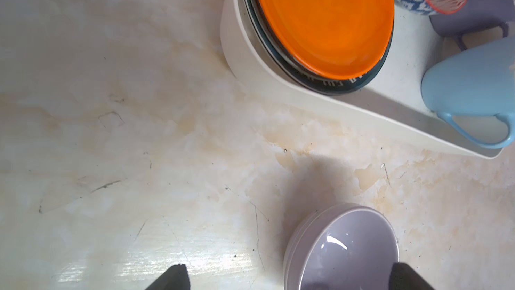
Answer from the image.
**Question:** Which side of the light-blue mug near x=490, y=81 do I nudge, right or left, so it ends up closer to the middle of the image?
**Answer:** right

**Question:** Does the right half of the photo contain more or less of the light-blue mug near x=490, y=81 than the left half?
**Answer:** more

